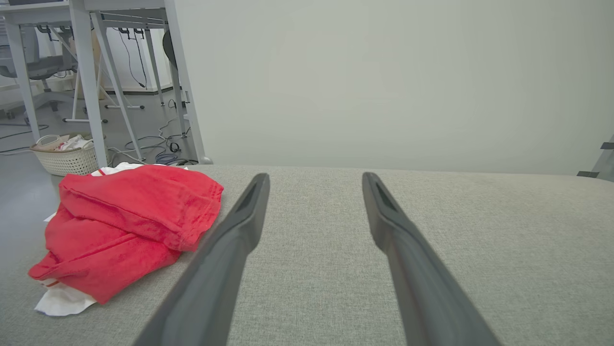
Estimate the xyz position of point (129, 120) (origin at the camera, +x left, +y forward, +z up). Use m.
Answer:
(0.935, 1.214, 0.234)

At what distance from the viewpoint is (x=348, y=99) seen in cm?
62.5

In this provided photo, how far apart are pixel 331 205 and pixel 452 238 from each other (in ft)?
0.53

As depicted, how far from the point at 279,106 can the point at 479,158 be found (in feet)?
1.93

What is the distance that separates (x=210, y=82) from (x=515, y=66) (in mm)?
773

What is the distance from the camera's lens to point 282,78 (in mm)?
621

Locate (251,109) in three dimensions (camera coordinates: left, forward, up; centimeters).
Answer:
(16.0, 67.7, 16.0)

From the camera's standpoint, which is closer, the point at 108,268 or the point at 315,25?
the point at 108,268

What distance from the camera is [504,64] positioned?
20.98 inches

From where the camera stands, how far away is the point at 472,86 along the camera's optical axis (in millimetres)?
567

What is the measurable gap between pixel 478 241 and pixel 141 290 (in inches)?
15.45

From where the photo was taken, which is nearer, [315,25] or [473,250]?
[473,250]

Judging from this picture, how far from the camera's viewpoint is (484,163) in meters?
0.66

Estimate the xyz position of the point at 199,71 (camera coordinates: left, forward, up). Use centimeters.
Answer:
(29.5, 64.2, 26.0)

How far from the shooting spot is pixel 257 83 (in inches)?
25.11

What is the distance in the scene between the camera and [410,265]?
6.5 cm

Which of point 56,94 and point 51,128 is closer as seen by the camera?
point 51,128

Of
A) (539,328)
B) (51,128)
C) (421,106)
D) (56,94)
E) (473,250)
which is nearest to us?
(539,328)

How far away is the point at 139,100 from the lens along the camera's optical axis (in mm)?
2343

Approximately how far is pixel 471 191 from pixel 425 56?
0.34 meters

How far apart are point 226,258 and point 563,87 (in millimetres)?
834

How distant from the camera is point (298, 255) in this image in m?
0.27

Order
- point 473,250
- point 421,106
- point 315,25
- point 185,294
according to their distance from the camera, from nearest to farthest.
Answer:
point 185,294, point 473,250, point 315,25, point 421,106
